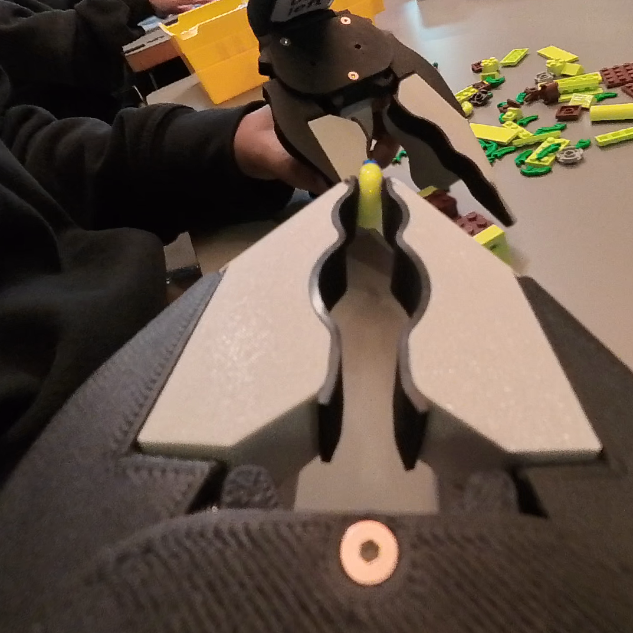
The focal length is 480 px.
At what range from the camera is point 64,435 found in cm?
7.4

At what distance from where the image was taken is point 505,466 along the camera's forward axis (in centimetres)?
6.5

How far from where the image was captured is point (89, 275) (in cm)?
28.2

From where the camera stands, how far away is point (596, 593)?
0.050 m

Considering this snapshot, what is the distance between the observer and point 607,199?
9.48 inches

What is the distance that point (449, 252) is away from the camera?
97mm

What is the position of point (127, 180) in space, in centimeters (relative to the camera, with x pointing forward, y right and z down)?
(35.7, -13.6, -10.6)

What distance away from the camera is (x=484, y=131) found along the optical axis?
1.075 ft

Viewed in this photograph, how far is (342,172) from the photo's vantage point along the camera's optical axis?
0.227 m

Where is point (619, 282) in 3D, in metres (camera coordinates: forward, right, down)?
(0.204, 0.141, -0.017)

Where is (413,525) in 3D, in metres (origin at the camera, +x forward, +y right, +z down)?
(0.057, 0.011, 0.022)

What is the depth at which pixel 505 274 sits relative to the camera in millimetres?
91
